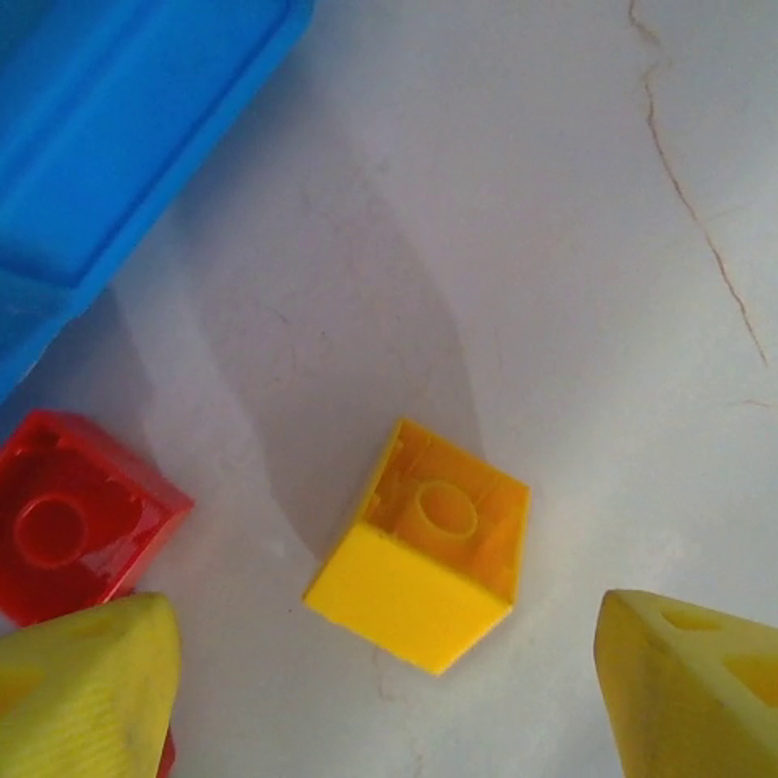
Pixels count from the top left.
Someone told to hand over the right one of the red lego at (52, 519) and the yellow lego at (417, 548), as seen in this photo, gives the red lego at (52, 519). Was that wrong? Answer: Yes.
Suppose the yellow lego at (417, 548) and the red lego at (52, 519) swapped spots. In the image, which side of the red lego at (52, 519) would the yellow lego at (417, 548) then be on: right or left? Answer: Left.
